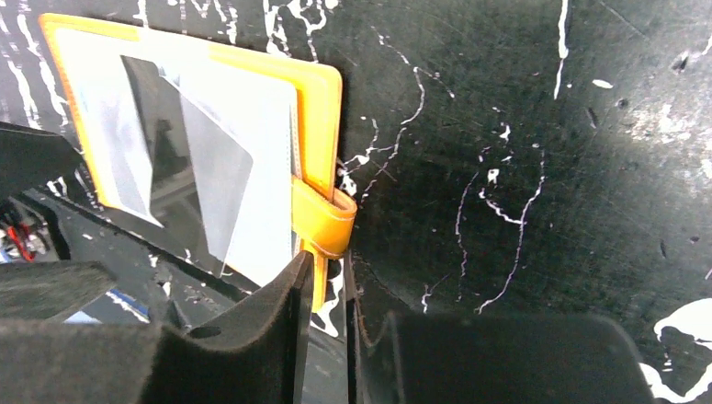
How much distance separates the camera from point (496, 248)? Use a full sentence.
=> Point (496, 248) lies at roughly 5.2in from the camera.
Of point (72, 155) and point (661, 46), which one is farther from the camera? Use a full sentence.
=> Looking at point (661, 46) and point (72, 155), the one further back is point (72, 155).
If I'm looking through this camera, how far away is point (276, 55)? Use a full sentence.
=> From where the picture was taken, point (276, 55) is about 5.6in away.
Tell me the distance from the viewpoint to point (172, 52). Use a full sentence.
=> The distance between the camera and point (172, 52) comes out to 6.0in.
